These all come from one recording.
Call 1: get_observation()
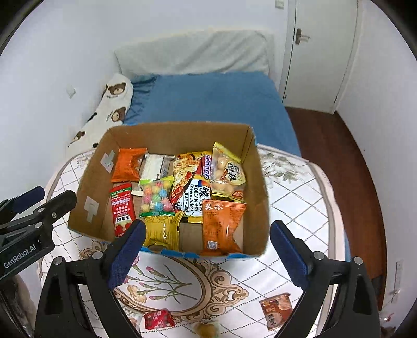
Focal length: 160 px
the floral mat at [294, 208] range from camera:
31.1 centimetres
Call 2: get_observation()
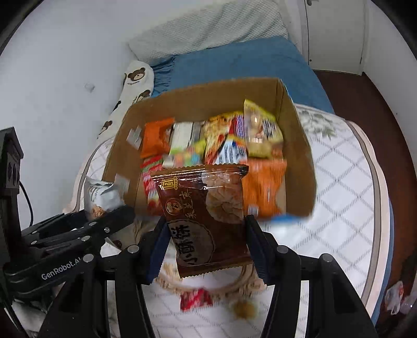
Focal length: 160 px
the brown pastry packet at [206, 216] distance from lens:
9.4 centimetres
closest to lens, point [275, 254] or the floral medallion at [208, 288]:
point [275, 254]
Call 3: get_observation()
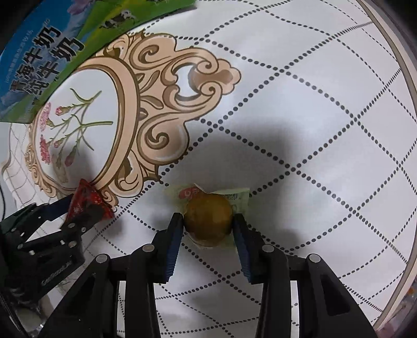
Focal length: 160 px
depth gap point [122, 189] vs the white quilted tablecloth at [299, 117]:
4.5 centimetres
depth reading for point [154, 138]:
11.2 centimetres
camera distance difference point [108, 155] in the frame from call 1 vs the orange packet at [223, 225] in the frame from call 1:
6.6 centimetres
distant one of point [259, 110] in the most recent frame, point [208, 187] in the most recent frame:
point [208, 187] in the most recent frame
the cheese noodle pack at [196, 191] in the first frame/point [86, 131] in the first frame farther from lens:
point [86, 131] in the first frame
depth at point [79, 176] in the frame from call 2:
41.7 centimetres
